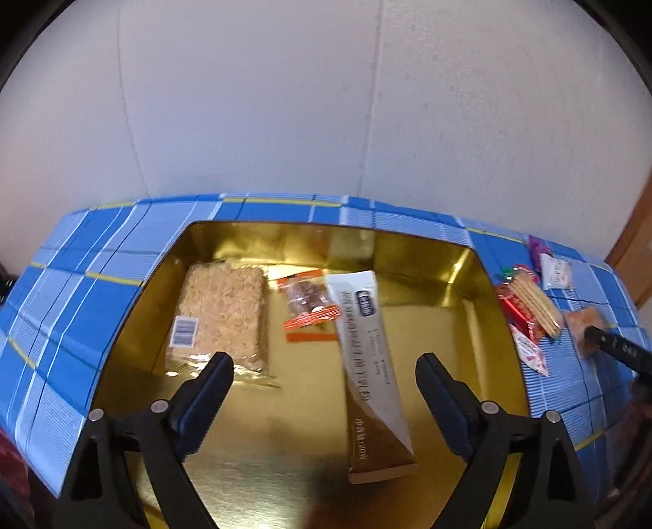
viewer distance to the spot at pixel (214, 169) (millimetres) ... 338
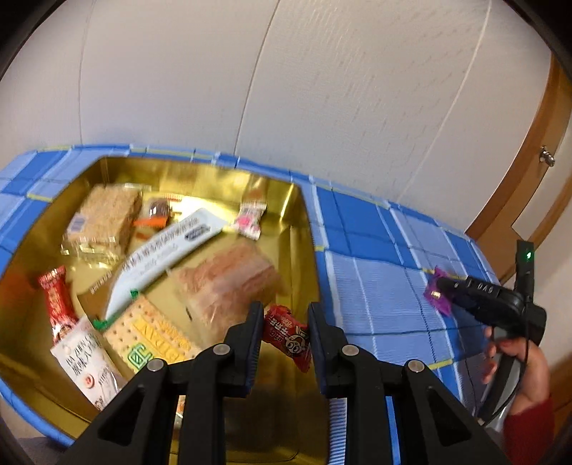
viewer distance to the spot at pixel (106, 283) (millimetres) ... 142
